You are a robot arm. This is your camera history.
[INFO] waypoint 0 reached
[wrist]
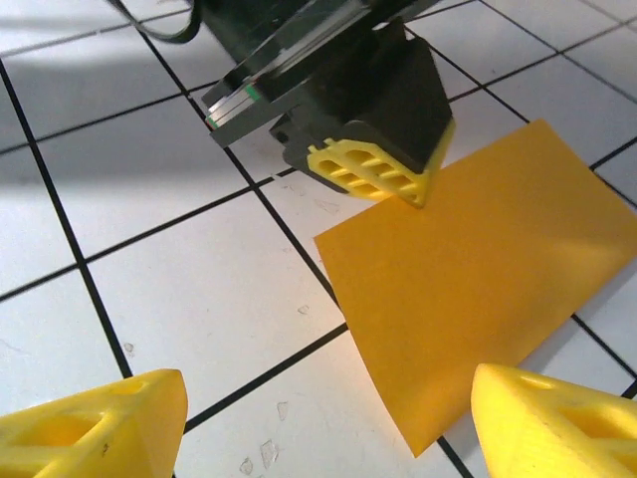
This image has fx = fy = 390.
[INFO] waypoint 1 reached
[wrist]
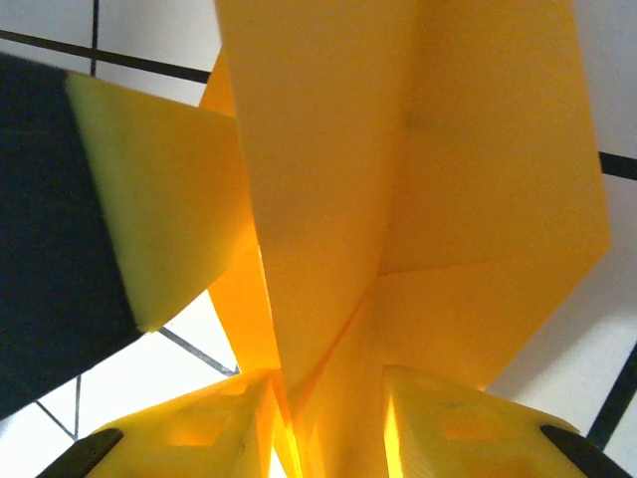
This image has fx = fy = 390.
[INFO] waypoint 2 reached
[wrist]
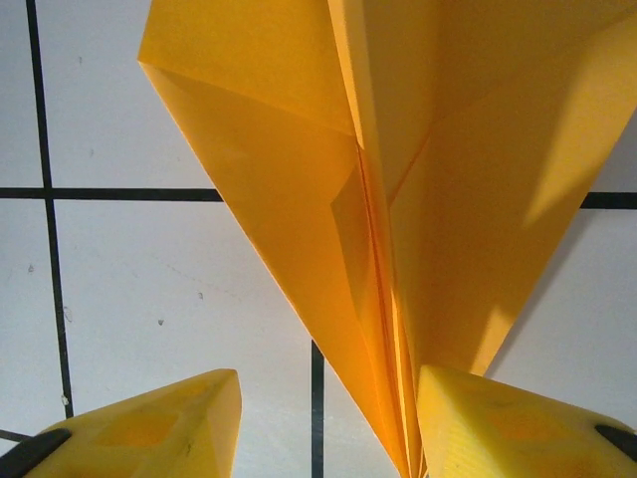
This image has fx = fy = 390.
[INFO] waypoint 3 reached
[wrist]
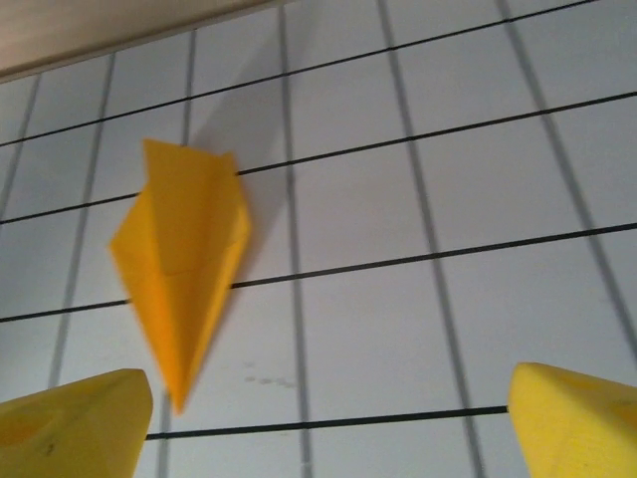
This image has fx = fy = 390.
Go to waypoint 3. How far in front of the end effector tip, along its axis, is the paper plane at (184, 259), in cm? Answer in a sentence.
For the fingertips to be even with the paper plane at (184, 259), the arm must advance 18.7 cm.
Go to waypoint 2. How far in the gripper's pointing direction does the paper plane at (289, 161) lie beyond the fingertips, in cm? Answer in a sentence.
The fingertips would draw level with the paper plane at (289, 161) after a forward move of 3.0 cm.
